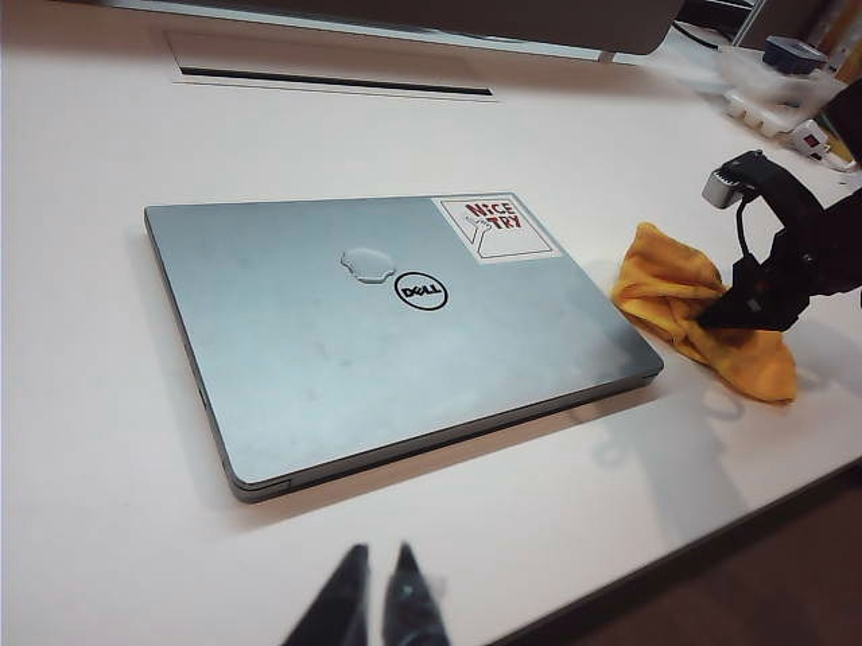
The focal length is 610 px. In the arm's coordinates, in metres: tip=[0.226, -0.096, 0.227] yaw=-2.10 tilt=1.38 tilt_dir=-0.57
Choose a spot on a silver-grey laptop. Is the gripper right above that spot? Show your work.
Silver-grey laptop: pixel (364, 333)
Where the gripper would land: below the image
Error right in the image ≈ -0.001 m
Error up in the image ≈ 0.249 m
Image right, in the arm's axes = (cos(yaw), sin(yaw)) = (cos(-2.10), sin(-2.10)) = (-0.505, -0.863)
Image up, in the arm's axes = (-sin(yaw), cos(yaw)) = (0.863, -0.505)
Move = error right * image right + error up * image up = -0.001 * (-0.505, -0.863) + 0.249 * (0.863, -0.505) = (0.215, -0.125) m
New position = tip + move = (0.226, -0.096) + (0.215, -0.125) = (0.441, -0.221) m
Length of the move = sqrt(0.215^2 + (-0.125)^2) = 0.249 m
Lined up (within 0.02 m)? 0.249 >= 0.02, so no
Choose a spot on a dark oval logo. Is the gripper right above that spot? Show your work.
Dark oval logo: pixel (420, 290)
Where the gripper would land: below the image
Error right in the image ≈ 0.034 m
Error up in the image ≈ 0.306 m
Image right, in the arm's axes = (cos(yaw), sin(yaw)) = (cos(-2.10), sin(-2.10)) = (-0.505, -0.863)
Image up, in the arm's axes = (-sin(yaw), cos(yaw)) = (0.863, -0.505)
Move = error right * image right + error up * image up = 0.034 * (-0.505, -0.863) + 0.306 * (0.863, -0.505) = (0.247, -0.184) m
New position = tip + move = (0.226, -0.096) + (0.247, -0.184) = (0.473, -0.280) m
Length of the move = sqrt(0.247^2 + (-0.184)^2) = 0.308 m
Lined up (within 0.02 m)? 0.308 >= 0.02, so no
